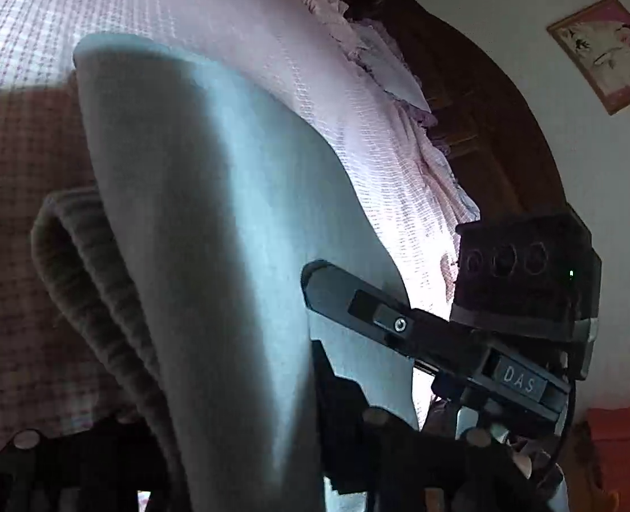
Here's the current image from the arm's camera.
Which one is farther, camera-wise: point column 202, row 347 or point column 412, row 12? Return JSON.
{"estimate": "point column 412, row 12"}
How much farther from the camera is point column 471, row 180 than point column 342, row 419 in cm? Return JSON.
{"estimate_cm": 127.2}
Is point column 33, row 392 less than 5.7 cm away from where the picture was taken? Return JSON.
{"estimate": false}
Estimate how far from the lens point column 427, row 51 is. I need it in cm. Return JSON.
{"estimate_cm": 151.7}
